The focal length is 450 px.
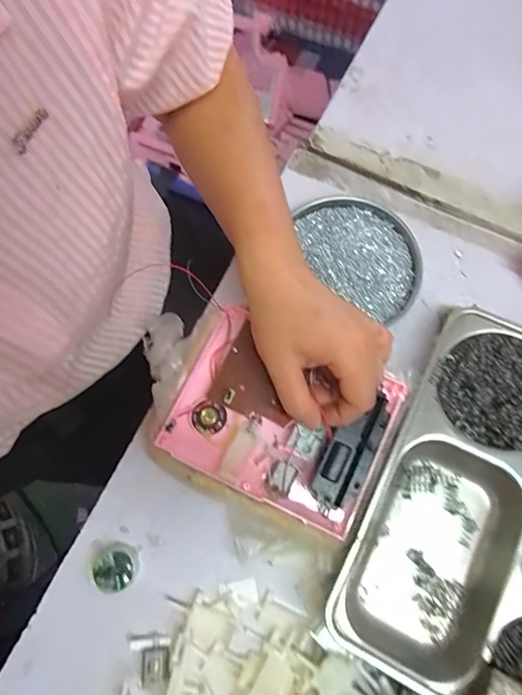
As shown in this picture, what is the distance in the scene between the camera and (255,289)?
324mm

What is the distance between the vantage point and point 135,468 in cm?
39.5

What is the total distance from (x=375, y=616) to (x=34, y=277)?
1.139ft

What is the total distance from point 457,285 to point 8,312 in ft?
1.233

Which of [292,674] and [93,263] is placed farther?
[292,674]

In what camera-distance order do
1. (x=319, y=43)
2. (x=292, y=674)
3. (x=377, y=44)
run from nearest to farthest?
(x=292, y=674) → (x=377, y=44) → (x=319, y=43)

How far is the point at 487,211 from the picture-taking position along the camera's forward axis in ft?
1.447

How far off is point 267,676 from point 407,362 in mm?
265

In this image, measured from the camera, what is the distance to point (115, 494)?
38.5 cm

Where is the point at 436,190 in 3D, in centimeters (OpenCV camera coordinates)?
(17.4, -15.6, 44.9)

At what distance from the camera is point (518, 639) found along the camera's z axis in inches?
12.20

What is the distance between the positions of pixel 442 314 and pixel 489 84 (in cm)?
26.6

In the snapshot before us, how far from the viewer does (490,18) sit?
19.78 inches

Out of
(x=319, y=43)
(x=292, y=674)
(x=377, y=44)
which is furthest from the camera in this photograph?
(x=319, y=43)

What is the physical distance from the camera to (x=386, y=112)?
46.9 cm

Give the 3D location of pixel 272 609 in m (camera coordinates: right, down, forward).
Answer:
(0.009, 0.209, 0.362)

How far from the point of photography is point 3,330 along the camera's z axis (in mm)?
273

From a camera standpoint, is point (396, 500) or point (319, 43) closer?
point (396, 500)

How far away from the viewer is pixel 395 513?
37.5 cm

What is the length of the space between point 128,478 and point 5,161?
0.259m

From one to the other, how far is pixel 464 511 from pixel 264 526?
0.536 feet

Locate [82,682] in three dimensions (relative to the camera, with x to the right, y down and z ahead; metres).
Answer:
(-0.140, 0.263, 0.357)

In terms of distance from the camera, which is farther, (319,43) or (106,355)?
(319,43)
